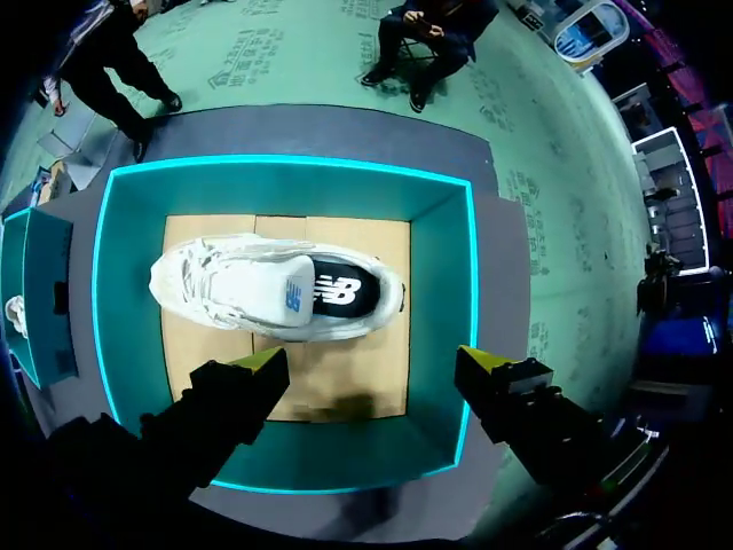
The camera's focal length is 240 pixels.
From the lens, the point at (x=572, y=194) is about 1.743 m away.
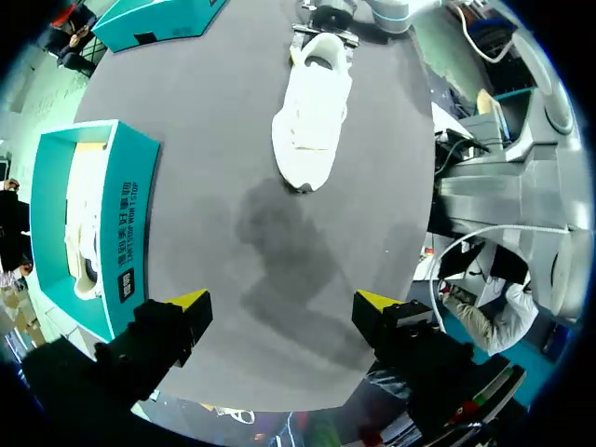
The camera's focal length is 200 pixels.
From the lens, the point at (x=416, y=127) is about 0.378 m away.
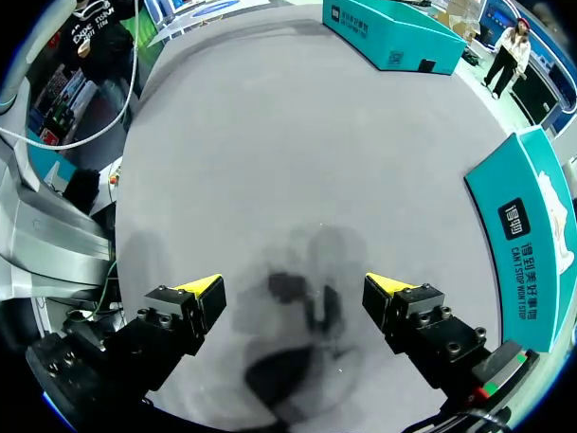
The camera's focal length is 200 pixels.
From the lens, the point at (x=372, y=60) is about 0.335 m away.
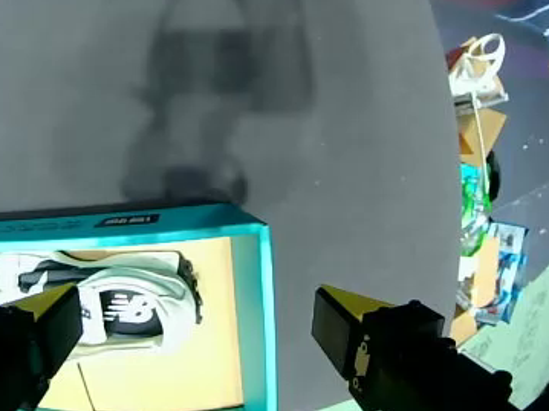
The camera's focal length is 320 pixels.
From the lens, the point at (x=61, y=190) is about 0.308 m away.
